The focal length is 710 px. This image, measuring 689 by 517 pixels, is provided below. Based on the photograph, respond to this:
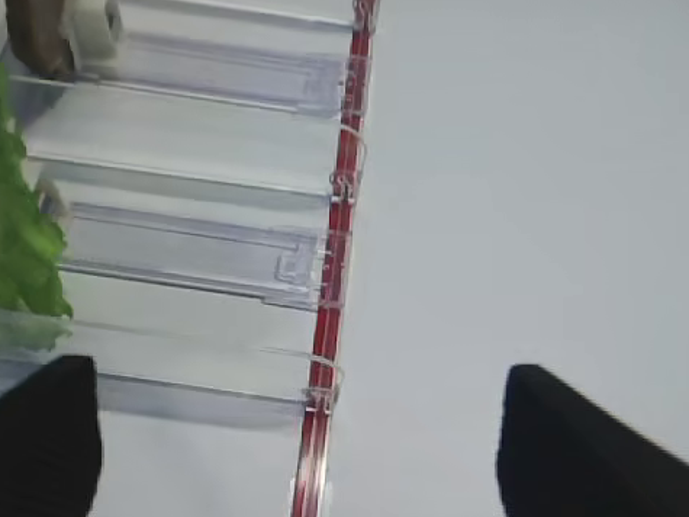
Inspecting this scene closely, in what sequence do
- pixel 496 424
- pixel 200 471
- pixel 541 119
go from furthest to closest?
1. pixel 541 119
2. pixel 496 424
3. pixel 200 471

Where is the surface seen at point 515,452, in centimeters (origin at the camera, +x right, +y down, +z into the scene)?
(2.7, 3.0, 11.4)

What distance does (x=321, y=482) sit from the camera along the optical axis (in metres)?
0.288

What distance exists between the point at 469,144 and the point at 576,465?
0.978 ft

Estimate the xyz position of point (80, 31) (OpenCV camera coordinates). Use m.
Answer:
(-0.127, -0.109, 0.335)

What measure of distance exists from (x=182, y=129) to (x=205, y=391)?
0.139 meters

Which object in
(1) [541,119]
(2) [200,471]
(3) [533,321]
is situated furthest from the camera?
(1) [541,119]

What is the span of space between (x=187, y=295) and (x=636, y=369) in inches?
8.07

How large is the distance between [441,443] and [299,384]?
65mm

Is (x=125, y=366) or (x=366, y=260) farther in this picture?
(x=366, y=260)

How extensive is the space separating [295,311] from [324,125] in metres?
0.107

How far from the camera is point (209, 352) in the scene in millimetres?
308

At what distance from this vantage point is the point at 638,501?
79 millimetres

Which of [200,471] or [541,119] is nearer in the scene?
[200,471]

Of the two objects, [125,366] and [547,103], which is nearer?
[125,366]

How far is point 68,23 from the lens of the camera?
0.322 m

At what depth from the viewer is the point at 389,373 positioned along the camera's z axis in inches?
12.32

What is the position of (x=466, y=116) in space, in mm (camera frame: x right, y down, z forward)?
(66, -76, 385)

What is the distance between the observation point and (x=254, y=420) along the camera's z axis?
0.972 feet

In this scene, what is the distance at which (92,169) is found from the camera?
0.344m

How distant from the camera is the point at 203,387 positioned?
30.1cm

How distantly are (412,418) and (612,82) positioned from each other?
0.761 ft

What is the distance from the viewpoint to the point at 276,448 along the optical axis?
0.292 metres
